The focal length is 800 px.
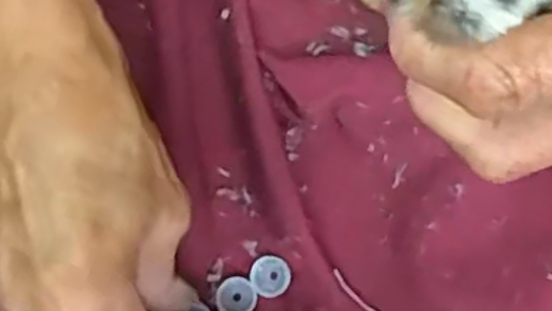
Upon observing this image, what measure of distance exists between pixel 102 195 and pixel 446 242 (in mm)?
127

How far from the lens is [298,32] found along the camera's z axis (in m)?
0.310

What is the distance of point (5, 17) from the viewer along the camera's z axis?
0.811 ft

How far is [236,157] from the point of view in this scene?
0.342 metres

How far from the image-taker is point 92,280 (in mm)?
235

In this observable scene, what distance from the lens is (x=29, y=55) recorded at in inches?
9.70

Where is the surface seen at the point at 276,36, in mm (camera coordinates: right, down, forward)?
(0, -46, 311)

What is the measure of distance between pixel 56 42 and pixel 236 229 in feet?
0.420

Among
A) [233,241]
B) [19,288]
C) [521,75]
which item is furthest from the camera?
[233,241]

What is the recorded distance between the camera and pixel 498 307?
0.274 meters

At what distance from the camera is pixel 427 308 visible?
29.2 cm

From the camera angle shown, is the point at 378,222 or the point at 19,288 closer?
the point at 19,288

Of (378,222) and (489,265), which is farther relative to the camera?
(378,222)

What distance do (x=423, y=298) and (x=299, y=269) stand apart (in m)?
0.063

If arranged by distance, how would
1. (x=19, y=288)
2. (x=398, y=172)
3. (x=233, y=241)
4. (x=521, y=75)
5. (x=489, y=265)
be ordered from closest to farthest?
(x=521, y=75)
(x=19, y=288)
(x=489, y=265)
(x=398, y=172)
(x=233, y=241)

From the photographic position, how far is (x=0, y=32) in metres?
0.249

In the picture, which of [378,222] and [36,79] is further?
[378,222]

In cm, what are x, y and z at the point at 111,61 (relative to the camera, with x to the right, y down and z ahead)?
(-5.2, -3.0, 25.2)

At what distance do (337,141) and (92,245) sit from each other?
4.88 inches

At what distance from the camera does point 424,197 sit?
297 millimetres

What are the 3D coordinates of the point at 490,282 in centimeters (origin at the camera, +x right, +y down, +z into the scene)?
(7.5, 4.4, 27.9)

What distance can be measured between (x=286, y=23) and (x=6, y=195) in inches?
4.94

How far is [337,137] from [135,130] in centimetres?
10.4
